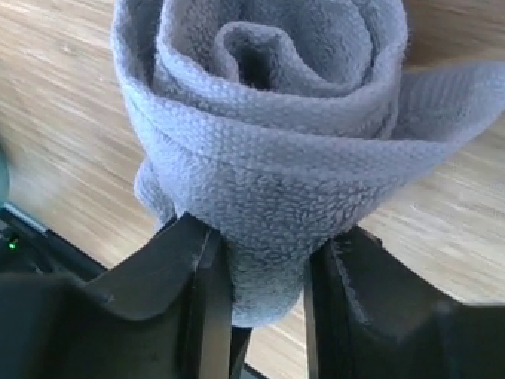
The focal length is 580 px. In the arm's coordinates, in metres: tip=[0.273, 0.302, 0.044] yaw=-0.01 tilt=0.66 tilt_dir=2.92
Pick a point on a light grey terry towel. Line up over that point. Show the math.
Light grey terry towel: at (281, 122)
Spot straight below the gripper: (336, 124)
Offset right in the picture ≈ 0.019 m, ignoring height (the point only appears left of the landing spot because of the viewpoint)
Offset up in the picture ≈ 0.048 m
Picture right, in the arm's axes = (cos(yaw), sin(yaw)) = (cos(-0.01), sin(-0.01)) = (1.000, -0.010)
Picture up, in the arm's axes = (-sin(yaw), cos(yaw)) = (0.010, 1.000)
Move = offset right × picture right + offset up × picture up = 0.019 × (1.000, -0.010) + 0.048 × (0.010, 1.000) = (0.019, 0.048) m
New position = tip + move = (0.273, 0.302) + (0.019, 0.048) = (0.292, 0.350) m
Length of the move = √(0.019² + 0.048²) = 0.052 m
Lined up to begin with (within 0.02 m)? 0.052 ≥ 0.02, so no
